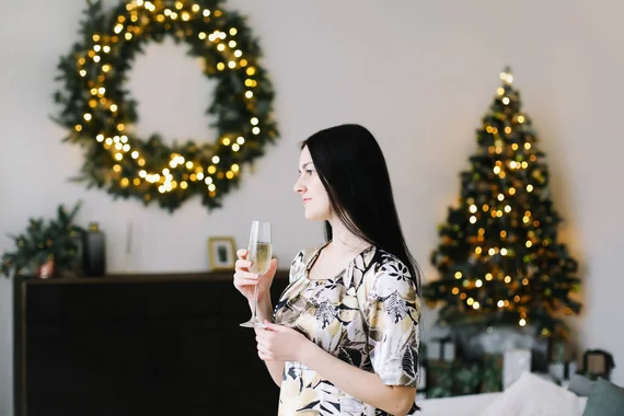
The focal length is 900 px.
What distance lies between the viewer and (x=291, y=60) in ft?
18.5

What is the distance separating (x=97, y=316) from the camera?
477 centimetres

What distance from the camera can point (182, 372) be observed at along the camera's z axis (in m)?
4.97

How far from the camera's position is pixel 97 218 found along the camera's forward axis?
16.8 ft

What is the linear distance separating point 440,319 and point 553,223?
941 mm

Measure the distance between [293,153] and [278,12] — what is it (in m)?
0.88

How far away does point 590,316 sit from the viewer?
19.2 ft

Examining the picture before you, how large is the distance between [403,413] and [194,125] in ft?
11.8

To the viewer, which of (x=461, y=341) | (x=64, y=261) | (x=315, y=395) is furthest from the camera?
(x=461, y=341)

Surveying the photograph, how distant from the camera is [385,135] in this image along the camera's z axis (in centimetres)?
591

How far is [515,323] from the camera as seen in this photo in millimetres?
5661

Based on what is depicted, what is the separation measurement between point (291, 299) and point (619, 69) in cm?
397

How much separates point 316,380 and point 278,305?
9.0 inches

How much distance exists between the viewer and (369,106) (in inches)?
230

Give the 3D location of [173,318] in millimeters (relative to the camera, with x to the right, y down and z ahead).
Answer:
(-764, 607, 4954)

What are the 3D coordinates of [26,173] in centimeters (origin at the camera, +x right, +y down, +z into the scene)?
(-159, -19, 501)

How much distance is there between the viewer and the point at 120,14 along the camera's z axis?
5124 mm

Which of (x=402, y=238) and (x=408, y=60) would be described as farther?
(x=408, y=60)

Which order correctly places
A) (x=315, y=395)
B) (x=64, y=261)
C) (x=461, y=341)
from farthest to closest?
(x=461, y=341) → (x=64, y=261) → (x=315, y=395)

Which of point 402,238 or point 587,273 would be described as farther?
point 587,273

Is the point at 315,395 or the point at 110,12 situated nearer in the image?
the point at 315,395

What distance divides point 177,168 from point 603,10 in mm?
2859

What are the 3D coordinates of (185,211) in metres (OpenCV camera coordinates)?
(-0.75, 0.02, 5.35)
